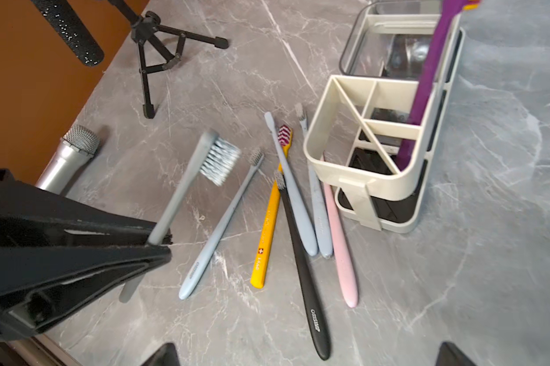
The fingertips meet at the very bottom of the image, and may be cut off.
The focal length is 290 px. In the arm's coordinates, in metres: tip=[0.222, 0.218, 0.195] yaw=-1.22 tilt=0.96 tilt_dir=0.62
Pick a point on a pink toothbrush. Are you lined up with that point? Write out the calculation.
Pink toothbrush: pixel (340, 249)
Where the gripper would land, going straight down: (385, 349)
Gap right in the picture ≈ -0.033 m
Gap up in the picture ≈ 0.081 m
Picture right, in the arm's axes = (cos(yaw), sin(yaw)) = (cos(-1.22), sin(-1.22)) = (0.344, -0.939)
Picture up, in the arm's axes = (-sin(yaw), cos(yaw)) = (0.939, 0.344)
Move = gap right * picture right + gap up * picture up = -0.033 * (0.344, -0.939) + 0.081 * (0.939, 0.344) = (0.065, 0.059) m
Goal = tip + move = (0.222, 0.218) + (0.065, 0.059) = (0.287, 0.277) m
Length of the move = sqrt(0.065^2 + 0.059^2) = 0.088 m
Lined up (within 0.02 m)? 0.088 >= 0.02, so no
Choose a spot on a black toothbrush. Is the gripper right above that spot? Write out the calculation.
Black toothbrush: pixel (317, 325)
Where the gripper would land, going straight down: (385, 349)
Gap right in the picture ≈ -0.058 m
Gap up in the picture ≈ 0.017 m
Picture right, in the arm's axes = (cos(yaw), sin(yaw)) = (cos(-1.22), sin(-1.22)) = (0.344, -0.939)
Picture up, in the arm's axes = (-sin(yaw), cos(yaw)) = (0.939, 0.344)
Move = gap right * picture right + gap up * picture up = -0.058 * (0.344, -0.939) + 0.017 * (0.939, 0.344) = (-0.004, 0.060) m
Goal = tip + move = (0.222, 0.218) + (-0.004, 0.060) = (0.218, 0.278) m
Length of the move = sqrt((-0.004)^2 + 0.060^2) = 0.060 m
Lined up (within 0.02 m)? 0.060 >= 0.02, so no
